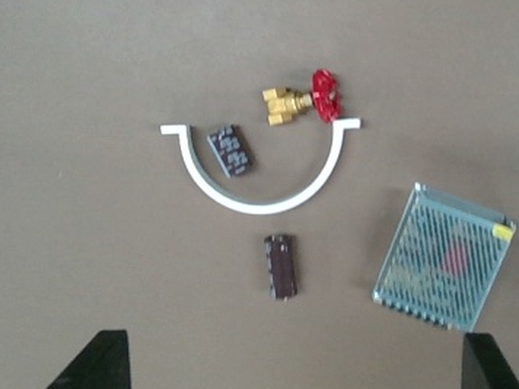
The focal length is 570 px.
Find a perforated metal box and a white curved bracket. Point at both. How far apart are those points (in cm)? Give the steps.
Perforated metal box: at (451, 242), depth: about 54.6 cm
White curved bracket: at (217, 194), depth: about 56.7 cm
Difference in the image plane: about 23.4 cm
Depth difference = 56.7 - 54.6 = 2.1 cm
Total distance = sqrt(difference in the image plane^2 + depth difference^2) = sqrt(23.4^2 + 2.1^2) = 23.5 cm
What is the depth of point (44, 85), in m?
0.585
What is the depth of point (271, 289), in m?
0.583
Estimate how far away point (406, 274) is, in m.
0.558
